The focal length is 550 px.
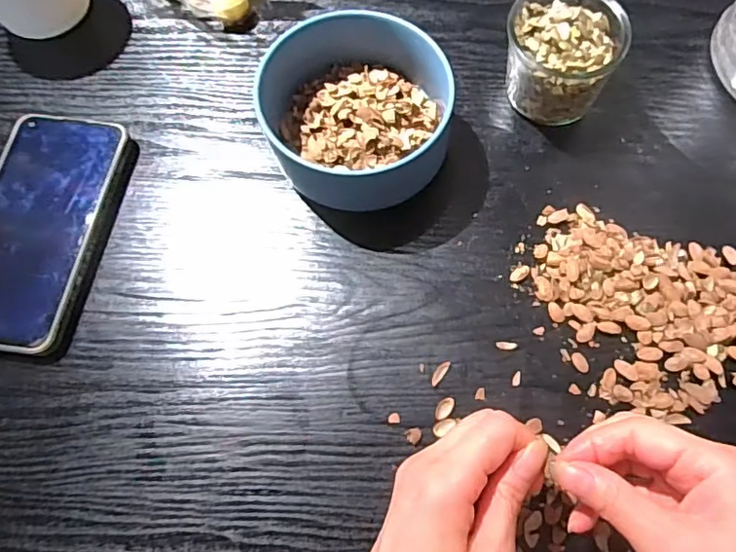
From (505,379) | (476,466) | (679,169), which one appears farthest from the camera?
(679,169)

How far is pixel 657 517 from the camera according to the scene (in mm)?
218

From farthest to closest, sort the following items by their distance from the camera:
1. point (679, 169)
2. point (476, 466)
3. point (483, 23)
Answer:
1. point (483, 23)
2. point (679, 169)
3. point (476, 466)

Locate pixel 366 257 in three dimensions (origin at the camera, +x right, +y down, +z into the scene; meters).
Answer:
(0.000, -0.012, 0.368)

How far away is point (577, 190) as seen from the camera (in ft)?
1.22

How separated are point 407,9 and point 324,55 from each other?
0.348ft

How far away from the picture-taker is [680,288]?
0.33m

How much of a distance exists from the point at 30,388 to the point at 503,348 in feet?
0.92

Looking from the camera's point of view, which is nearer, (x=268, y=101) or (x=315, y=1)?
(x=268, y=101)

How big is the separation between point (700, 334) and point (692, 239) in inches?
2.70

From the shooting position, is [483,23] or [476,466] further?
[483,23]

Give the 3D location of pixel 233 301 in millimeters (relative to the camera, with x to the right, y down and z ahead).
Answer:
(-85, 17, 367)

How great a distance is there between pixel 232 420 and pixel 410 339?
0.12 m

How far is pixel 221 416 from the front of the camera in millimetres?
336

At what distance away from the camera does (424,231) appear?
0.37 meters

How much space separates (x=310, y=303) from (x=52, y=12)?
282mm

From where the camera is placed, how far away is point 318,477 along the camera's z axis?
31.8cm

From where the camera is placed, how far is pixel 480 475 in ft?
0.78

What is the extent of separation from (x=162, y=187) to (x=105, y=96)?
92 mm

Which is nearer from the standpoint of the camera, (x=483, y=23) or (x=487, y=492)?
(x=487, y=492)

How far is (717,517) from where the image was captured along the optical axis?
207 millimetres

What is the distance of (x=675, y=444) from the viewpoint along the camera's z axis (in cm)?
22.8

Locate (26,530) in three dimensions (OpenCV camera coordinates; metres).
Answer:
(-0.183, 0.138, 0.318)
